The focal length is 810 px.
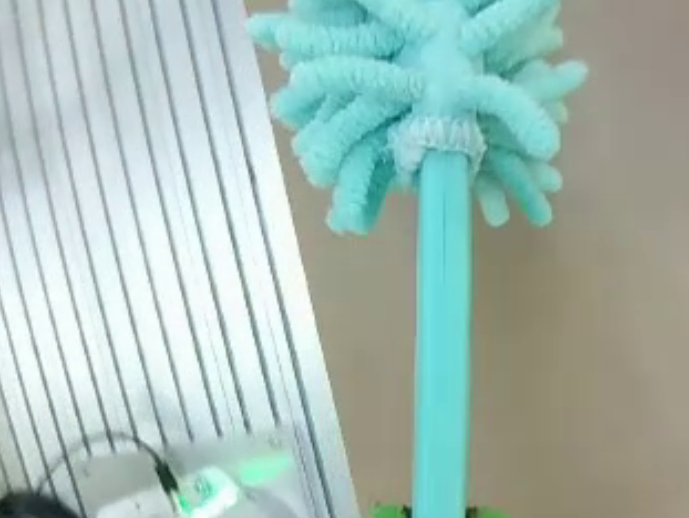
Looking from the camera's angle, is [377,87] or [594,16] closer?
[377,87]

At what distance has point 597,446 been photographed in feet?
1.629

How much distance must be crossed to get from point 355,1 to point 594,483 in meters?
0.434

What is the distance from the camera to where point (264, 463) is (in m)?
0.734

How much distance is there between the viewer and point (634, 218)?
473 millimetres

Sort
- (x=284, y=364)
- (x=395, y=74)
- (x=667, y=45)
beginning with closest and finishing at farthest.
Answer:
(x=395, y=74) → (x=667, y=45) → (x=284, y=364)

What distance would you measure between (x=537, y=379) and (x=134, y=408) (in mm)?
436

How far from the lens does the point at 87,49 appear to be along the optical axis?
2.469ft

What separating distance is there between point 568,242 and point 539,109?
363 mm

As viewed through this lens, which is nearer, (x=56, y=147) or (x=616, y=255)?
(x=616, y=255)

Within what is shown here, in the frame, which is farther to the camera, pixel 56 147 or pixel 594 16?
pixel 56 147

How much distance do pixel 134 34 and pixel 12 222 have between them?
243 millimetres

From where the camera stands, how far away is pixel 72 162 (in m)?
0.779

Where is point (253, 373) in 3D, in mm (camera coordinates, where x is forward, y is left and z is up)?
(722, 82, -102)

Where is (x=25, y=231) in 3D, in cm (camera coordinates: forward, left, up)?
(81.1, 33.6, 3.3)

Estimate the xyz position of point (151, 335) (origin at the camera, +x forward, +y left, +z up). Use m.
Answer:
(0.766, 0.187, -0.072)

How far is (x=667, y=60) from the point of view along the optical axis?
454mm

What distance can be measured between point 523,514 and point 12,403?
58.8 centimetres

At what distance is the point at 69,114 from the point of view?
768 millimetres

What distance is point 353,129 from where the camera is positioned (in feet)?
0.488

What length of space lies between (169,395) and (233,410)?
69 mm

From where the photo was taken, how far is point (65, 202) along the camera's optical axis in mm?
790

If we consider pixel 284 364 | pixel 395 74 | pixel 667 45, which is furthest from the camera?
pixel 284 364
